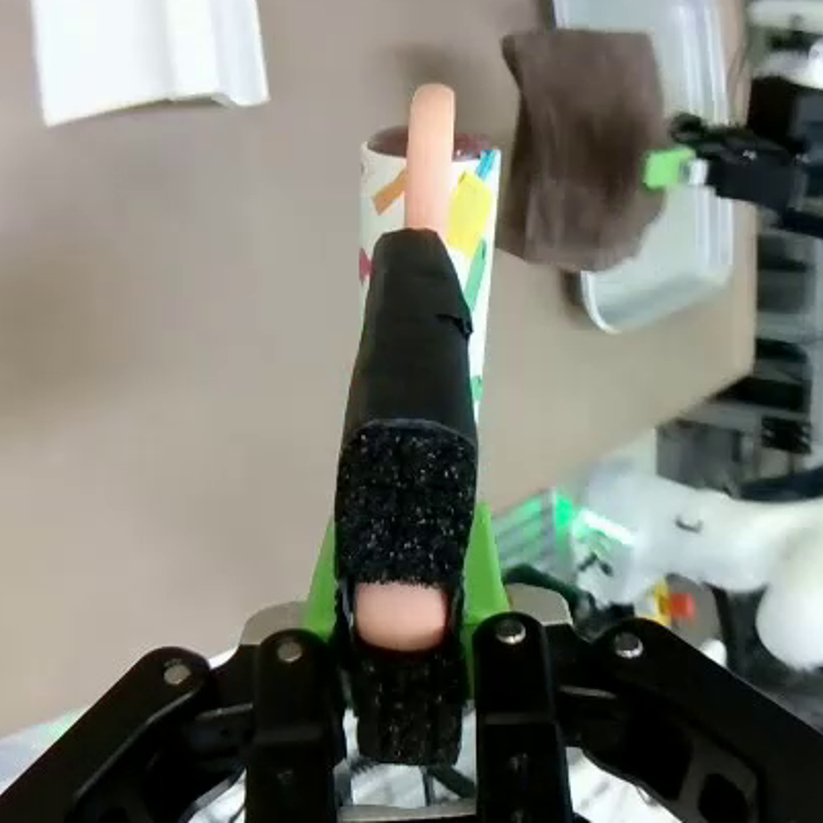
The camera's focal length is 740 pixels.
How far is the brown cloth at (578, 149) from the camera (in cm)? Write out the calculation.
Physical size ≈ 8.3 cm
Edges: (514, 148), (648, 152)
Size in pixels = √((648 - 514)² + (152 - 148)²) = 134 px
Distance = focal length · physical size / size in pixels = 740 · 8.3 / 134 = 45.8 cm
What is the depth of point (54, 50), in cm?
34.1
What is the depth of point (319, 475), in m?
0.515
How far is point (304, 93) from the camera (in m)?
0.461
